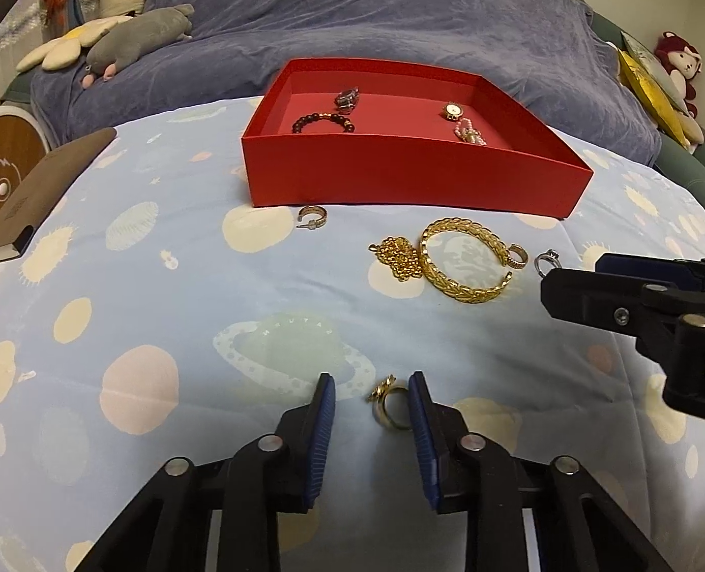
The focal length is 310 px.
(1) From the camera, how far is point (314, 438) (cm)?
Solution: Around 8.4 cm.
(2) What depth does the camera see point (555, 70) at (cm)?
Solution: Around 73.0 cm.
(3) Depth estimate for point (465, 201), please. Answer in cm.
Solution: Around 19.8 cm.
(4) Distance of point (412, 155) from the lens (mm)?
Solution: Around 168 mm.
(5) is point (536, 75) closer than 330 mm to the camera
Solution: No.
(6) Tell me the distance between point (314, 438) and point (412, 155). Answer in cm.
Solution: Around 15.3 cm.
